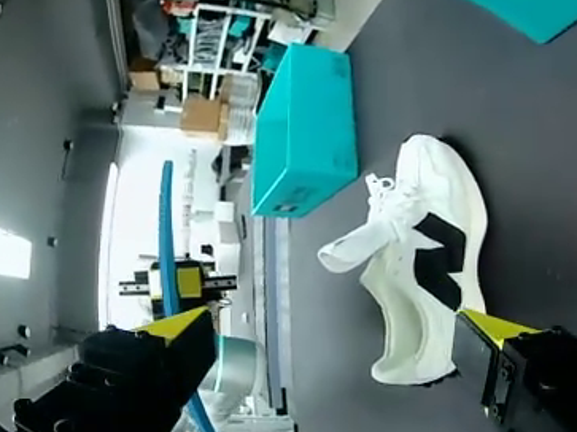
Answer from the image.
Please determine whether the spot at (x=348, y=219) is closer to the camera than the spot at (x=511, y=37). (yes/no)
no
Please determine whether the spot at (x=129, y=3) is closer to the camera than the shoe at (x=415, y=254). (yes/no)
no
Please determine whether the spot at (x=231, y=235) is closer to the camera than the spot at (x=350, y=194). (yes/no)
no
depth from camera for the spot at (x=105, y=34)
3.48 m
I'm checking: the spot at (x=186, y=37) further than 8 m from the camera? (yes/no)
no
